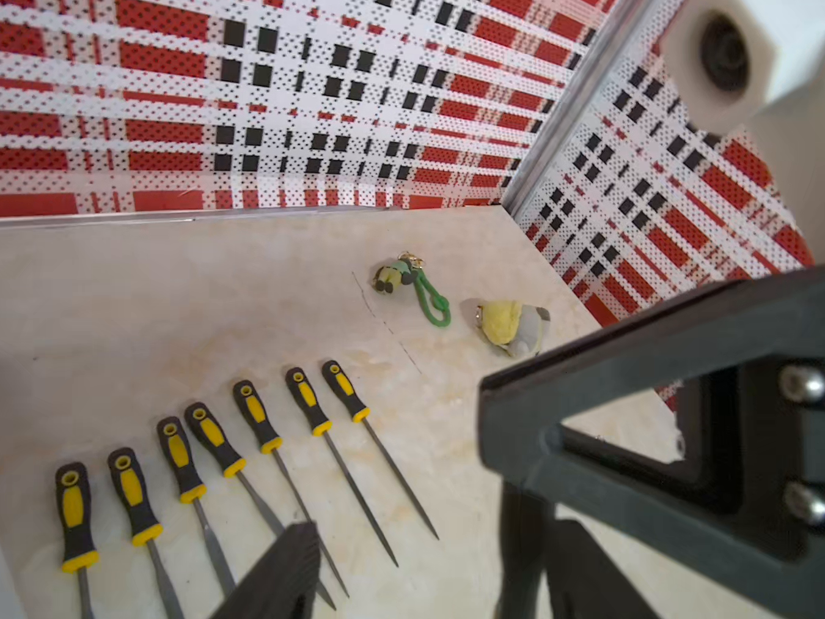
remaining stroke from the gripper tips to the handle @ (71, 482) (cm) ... 12
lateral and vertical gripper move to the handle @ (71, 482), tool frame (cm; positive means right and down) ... [-23, 12]
